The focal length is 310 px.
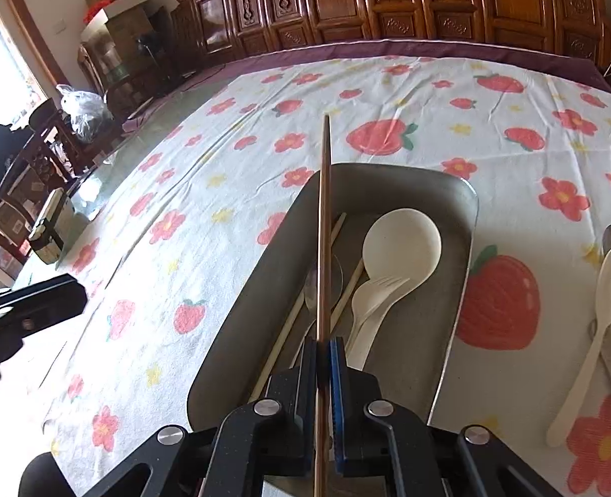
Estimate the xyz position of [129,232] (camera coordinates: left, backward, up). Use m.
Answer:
(0.244, -0.378, 0.026)

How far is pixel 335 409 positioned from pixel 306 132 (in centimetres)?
36.3

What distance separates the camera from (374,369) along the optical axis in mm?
178

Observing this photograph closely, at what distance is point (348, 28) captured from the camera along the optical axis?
1018 millimetres

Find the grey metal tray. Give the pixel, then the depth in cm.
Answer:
[244, 304], 18.0 cm

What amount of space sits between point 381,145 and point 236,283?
0.21 m

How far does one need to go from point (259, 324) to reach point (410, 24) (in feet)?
3.95

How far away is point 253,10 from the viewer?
1.14 metres

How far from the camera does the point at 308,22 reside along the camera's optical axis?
1.08 meters

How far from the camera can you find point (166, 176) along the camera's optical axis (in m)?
0.44

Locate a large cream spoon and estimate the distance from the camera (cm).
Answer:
(400,238), 20.4 cm

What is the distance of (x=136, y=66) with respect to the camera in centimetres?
137.1

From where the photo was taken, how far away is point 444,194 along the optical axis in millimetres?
196

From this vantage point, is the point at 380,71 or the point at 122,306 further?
the point at 380,71

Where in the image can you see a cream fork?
(374, 298)

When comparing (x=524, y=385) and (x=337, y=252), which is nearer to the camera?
(x=524, y=385)

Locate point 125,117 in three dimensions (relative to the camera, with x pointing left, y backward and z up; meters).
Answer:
(0.976, -1.360, 0.718)

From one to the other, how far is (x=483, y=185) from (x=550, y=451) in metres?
0.22

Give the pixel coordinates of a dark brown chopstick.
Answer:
(324, 233)

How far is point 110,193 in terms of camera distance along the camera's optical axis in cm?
50.8

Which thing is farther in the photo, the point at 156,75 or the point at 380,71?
the point at 156,75
